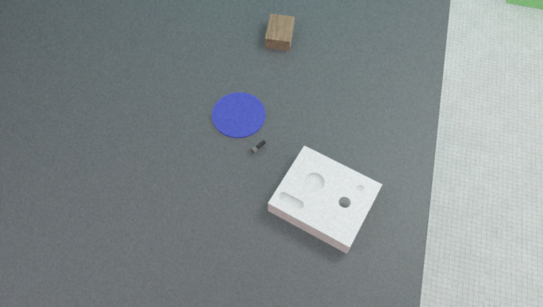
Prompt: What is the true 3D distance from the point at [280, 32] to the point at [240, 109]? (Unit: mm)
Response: approx. 188 millimeters

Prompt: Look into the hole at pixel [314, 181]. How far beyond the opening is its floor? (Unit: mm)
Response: approx. 7 millimeters

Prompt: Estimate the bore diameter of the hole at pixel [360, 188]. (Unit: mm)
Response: approx. 12 millimeters

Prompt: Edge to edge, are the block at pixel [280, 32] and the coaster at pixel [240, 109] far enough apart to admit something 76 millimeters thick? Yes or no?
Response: yes

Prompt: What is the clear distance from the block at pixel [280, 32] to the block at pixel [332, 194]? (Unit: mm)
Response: approx. 241 millimeters

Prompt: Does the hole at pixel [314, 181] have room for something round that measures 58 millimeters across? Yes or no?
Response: no

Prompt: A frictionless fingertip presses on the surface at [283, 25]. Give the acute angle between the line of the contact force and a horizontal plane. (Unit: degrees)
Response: approx. 90 deg

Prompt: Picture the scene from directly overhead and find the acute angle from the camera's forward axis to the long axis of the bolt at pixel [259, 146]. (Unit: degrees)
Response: approx. 46 deg

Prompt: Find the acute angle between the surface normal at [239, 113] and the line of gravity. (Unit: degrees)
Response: approx. 0 deg

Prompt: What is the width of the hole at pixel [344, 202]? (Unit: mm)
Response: approx. 20 millimeters

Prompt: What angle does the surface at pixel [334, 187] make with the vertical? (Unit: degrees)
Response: approx. 90 deg

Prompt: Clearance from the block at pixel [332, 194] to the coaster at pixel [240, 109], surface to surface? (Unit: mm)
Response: approx. 94 millimeters

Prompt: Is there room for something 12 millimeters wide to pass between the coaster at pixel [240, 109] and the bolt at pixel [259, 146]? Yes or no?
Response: yes

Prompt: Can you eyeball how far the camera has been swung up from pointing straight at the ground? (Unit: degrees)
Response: approx. 29 deg

